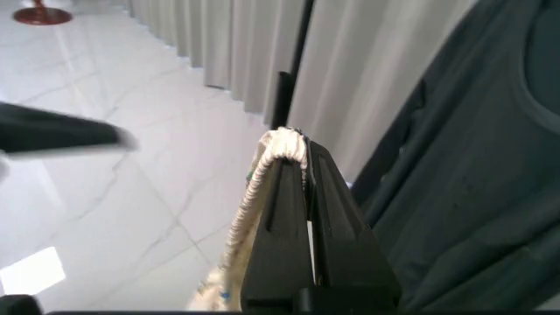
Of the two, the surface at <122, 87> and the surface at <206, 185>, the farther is the surface at <122, 87>.
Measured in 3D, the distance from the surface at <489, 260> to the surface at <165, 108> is 1.7 m.
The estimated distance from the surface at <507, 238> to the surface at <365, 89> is 1.0 m.
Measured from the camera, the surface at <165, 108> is 1.7 m away.
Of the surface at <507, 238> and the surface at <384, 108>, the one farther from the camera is the surface at <384, 108>.
